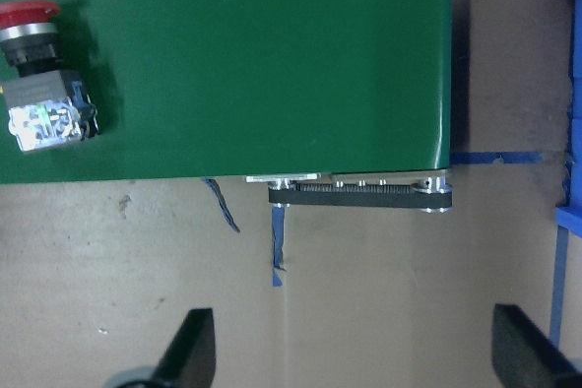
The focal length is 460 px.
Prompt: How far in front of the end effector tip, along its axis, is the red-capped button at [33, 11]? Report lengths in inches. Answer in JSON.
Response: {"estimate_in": 3.9}

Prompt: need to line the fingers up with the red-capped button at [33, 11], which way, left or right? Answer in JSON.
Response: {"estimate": "left"}

